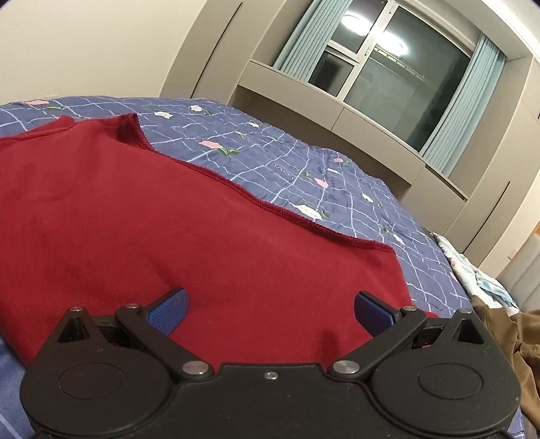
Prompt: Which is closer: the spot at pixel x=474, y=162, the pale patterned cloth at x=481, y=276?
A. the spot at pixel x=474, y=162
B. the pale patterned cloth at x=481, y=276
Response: B

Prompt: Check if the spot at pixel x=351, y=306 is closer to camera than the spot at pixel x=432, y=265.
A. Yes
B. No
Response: A

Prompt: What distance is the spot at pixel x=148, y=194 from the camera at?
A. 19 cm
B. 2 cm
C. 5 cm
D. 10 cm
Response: A

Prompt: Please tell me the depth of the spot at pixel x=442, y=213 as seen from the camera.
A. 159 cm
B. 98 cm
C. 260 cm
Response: A

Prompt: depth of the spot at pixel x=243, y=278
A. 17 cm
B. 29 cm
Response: A

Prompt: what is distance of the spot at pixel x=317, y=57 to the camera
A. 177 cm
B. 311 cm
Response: A

